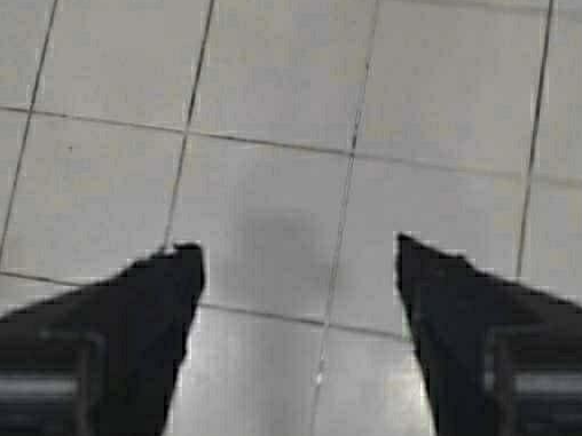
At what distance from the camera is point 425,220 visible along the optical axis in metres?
1.208

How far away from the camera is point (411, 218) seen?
1212 mm

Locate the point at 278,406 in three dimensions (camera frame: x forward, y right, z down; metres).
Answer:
(1.192, -0.019, 0.306)

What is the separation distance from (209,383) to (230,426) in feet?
0.252

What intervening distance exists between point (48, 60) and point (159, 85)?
0.690 feet

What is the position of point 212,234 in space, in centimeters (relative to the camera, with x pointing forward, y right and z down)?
(124.6, -13.2, 2.7)

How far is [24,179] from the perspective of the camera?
1.298 metres

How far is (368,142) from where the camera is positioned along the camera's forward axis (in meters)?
1.239

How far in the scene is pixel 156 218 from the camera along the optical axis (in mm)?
1261

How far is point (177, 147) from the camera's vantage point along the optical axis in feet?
4.182

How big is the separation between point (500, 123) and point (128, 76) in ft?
2.120

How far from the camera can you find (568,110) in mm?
1210

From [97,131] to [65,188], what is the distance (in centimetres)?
11.4

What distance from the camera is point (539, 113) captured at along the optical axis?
1215 millimetres

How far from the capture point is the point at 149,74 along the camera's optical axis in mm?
1300

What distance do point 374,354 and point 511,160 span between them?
39.2cm

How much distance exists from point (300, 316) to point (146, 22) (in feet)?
1.930

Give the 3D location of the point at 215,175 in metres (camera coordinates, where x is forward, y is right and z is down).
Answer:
(1.260, -0.127, -0.072)
